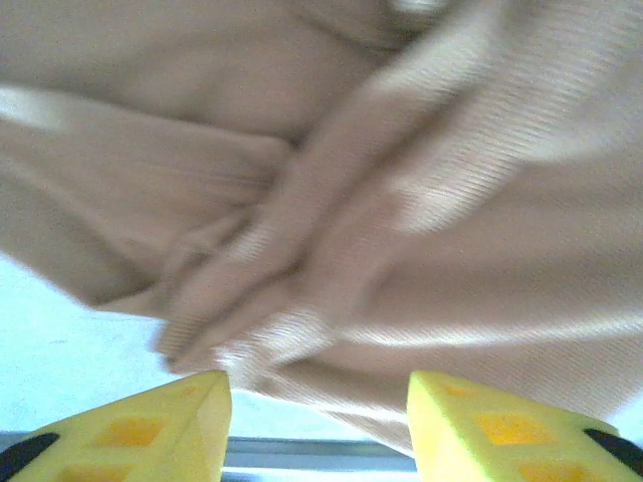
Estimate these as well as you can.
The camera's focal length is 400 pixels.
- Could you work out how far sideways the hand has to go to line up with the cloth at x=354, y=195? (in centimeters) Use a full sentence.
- Centering the tool tip on the cloth at x=354, y=195 calls for a sideways translation of 1.2 centimeters to the right.
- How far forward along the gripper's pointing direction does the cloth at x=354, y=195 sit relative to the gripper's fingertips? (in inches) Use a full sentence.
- The forward offset of the cloth at x=354, y=195 from the gripper's fingertips along the gripper's pointing direction is 2.1 inches.
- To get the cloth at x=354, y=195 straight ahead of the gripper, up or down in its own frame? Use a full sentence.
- For pointing at the cloth at x=354, y=195, the required vertical shift in the end effector's frame is up.
